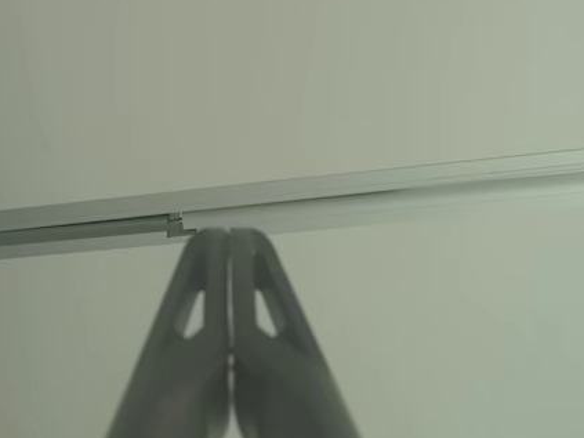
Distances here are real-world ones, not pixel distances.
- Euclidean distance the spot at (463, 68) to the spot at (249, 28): 0.233 m
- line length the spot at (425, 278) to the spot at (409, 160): 0.170 m
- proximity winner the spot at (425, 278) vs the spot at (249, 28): the spot at (249, 28)
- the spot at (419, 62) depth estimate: 0.716 m
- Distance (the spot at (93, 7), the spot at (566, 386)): 0.812 m
